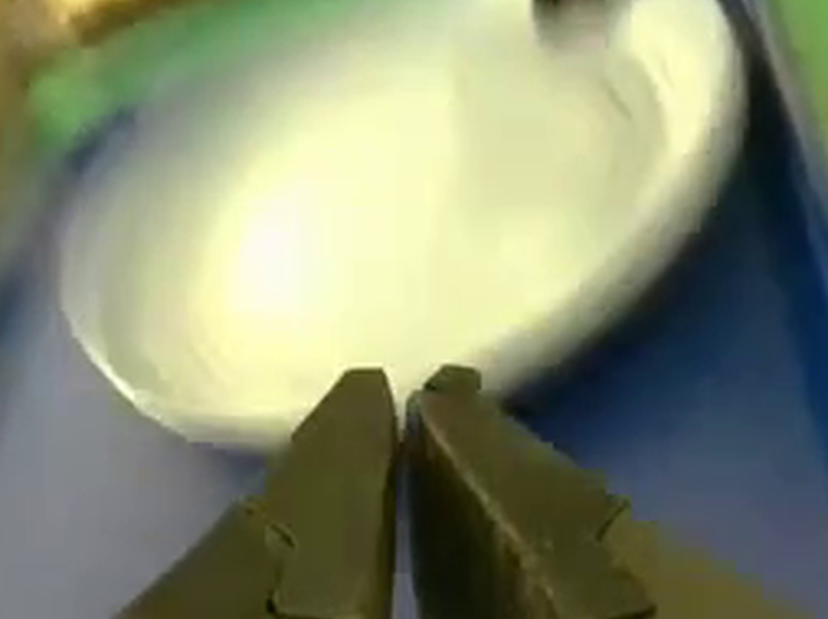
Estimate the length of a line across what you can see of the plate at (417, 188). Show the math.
Physical span ≈ 25.1 cm
Edge pixels: (68, 320), (739, 66)
Span in the image = √((739 − 68)² + (320 − 66)²) = 717 px
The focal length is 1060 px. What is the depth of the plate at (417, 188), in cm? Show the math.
Depth = focal length × physical span / span in the image = 1060 × 25.1 / 717 = 37.1 cm
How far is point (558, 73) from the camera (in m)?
0.380
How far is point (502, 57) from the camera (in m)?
0.399
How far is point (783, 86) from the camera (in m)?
0.331
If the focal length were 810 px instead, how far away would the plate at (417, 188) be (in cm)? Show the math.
Depth = focal length × physical span / span in the image = 810 × 25.1 / 717 = 28.4 cm
